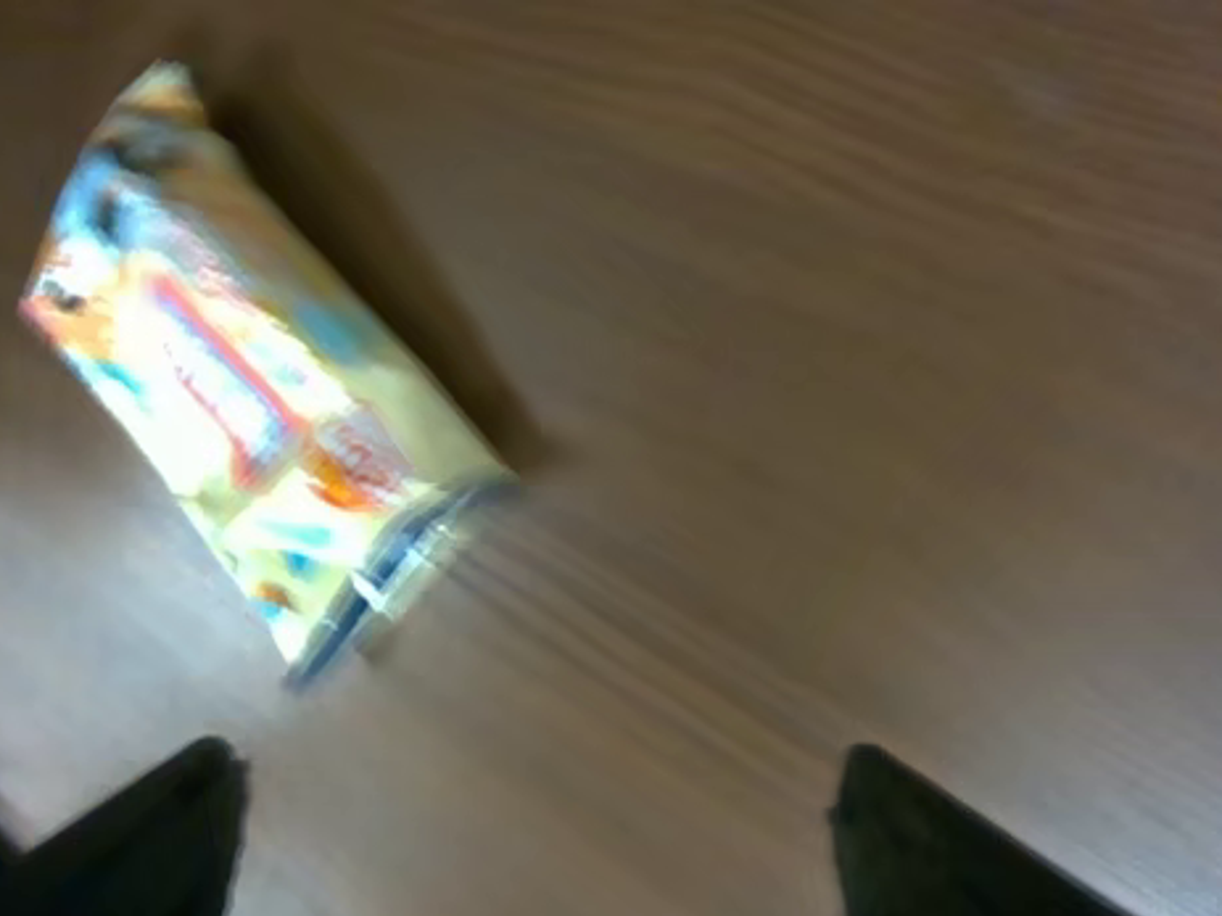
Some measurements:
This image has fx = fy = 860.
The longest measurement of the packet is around 208 millimetres.
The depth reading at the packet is 295 millimetres.
